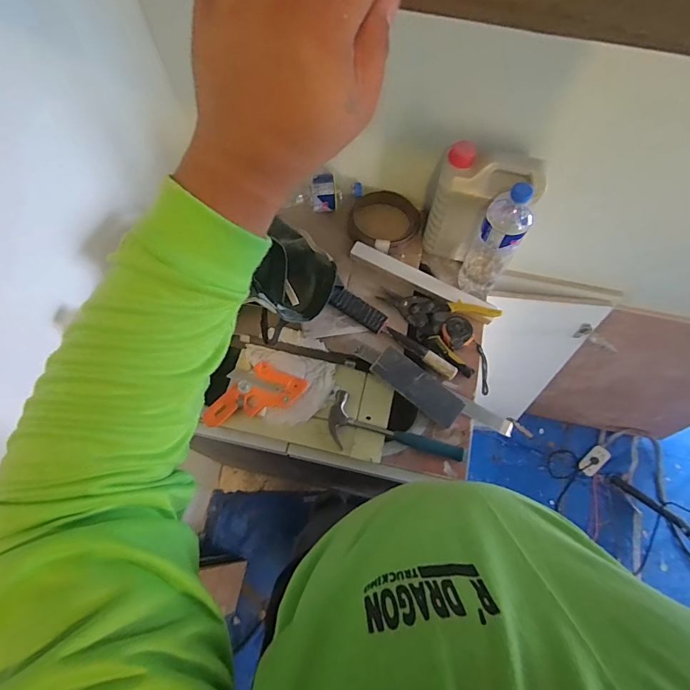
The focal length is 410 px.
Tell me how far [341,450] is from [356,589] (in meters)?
0.479

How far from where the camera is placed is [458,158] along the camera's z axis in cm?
71.4

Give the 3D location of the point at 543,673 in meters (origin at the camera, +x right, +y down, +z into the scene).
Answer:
(0.091, 0.150, 0.185)

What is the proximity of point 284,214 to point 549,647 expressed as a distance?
859 mm

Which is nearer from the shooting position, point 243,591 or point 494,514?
point 494,514

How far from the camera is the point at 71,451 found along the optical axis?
0.741ft

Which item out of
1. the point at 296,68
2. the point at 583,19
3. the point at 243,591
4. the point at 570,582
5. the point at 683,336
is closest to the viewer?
the point at 296,68

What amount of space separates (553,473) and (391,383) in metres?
1.144

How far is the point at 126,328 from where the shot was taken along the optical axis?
22.6 cm

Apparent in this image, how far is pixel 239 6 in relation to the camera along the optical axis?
0.192m

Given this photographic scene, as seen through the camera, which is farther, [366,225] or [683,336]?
[683,336]

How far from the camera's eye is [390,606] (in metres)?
0.229

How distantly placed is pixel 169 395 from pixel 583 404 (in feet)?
5.312

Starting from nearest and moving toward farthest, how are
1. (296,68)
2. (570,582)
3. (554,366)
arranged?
1. (296,68)
2. (570,582)
3. (554,366)

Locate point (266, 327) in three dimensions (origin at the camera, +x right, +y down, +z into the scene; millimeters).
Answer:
(-148, -34, 781)

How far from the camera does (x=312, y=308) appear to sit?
2.579 ft

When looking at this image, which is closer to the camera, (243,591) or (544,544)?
(544,544)

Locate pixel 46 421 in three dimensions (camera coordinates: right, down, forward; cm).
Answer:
(-16.1, 4.2, 22.7)

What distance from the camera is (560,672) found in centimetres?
18.7

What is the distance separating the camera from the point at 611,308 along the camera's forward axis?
1066mm

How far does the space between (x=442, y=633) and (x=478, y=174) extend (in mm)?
690

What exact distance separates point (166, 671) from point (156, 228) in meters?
0.209

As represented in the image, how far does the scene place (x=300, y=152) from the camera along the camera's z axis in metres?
0.224
